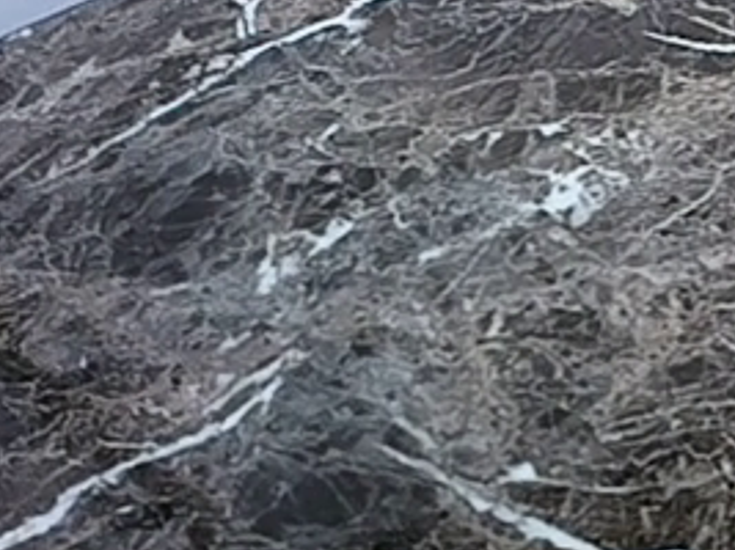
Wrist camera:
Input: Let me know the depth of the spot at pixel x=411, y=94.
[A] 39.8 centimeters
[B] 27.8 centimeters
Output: A
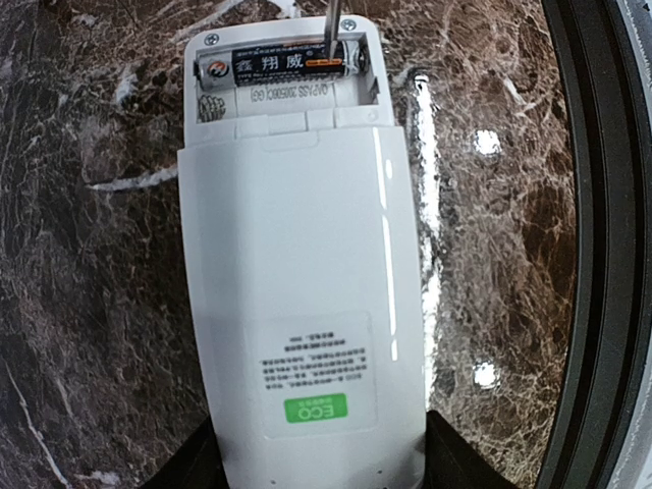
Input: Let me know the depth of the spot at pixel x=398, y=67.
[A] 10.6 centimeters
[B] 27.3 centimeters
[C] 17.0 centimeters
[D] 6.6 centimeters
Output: A
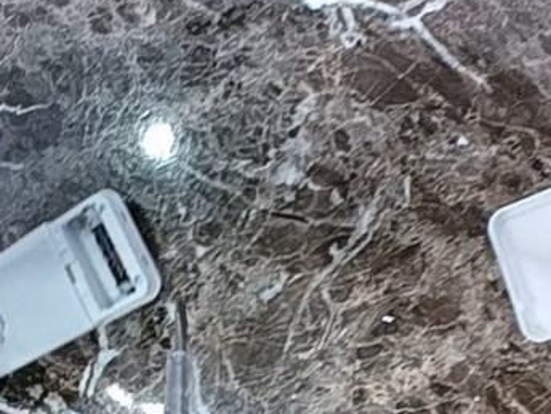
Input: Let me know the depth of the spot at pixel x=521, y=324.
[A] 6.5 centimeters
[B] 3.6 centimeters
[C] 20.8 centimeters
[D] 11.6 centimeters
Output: C
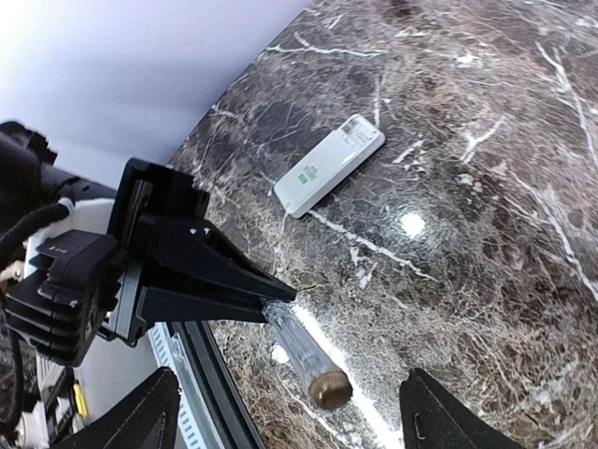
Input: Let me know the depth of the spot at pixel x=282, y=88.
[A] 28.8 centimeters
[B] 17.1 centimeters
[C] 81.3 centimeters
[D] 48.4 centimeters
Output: D
